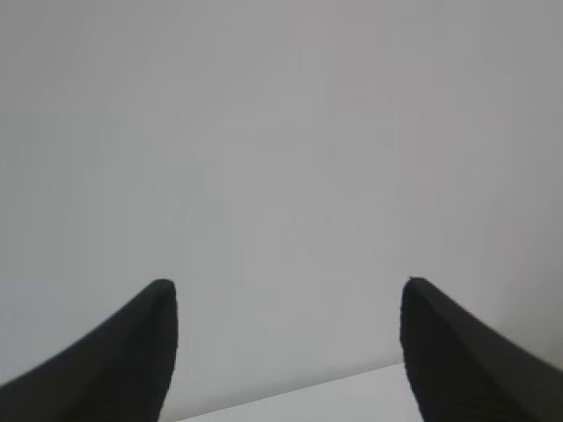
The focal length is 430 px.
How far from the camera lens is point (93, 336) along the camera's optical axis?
88mm

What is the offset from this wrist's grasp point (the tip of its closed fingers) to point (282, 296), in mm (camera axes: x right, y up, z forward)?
(0, -118, 526)

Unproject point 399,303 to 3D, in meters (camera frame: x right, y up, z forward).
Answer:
(0.198, -0.180, 0.729)

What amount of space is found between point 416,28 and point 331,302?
1.356 feet

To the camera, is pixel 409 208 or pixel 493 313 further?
pixel 493 313

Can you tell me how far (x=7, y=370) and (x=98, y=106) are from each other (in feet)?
1.158

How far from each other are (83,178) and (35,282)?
141mm

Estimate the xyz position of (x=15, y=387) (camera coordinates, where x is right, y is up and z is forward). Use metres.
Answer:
(-0.043, -0.031, 0.071)

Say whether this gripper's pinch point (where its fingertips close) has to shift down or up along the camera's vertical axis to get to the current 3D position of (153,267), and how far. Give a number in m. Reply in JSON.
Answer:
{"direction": "down", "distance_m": 0.061}

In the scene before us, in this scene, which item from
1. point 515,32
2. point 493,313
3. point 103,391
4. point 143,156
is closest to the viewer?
point 103,391

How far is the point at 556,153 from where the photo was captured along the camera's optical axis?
728mm

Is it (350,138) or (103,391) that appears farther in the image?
(350,138)

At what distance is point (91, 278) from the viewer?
0.539m

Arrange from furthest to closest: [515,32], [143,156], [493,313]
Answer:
[493,313], [515,32], [143,156]

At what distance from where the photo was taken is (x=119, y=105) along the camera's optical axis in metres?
0.478

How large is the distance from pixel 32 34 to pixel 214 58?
7.11 inches

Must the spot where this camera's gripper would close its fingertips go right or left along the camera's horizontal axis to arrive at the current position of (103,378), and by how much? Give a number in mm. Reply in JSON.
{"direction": "left", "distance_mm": 33}

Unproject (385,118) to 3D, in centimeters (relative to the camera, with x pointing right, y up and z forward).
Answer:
(14.4, 10.8, 59.9)

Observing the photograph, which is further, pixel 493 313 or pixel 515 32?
pixel 493 313

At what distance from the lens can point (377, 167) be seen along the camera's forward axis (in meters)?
0.621

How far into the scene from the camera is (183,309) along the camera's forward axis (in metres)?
0.596

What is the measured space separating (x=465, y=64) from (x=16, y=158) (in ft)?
1.893

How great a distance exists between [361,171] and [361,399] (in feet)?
1.221

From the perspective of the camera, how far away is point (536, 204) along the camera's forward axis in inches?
29.64

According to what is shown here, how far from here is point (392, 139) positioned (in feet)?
2.014

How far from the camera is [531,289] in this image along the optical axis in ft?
2.717

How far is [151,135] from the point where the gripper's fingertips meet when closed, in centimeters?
42.2
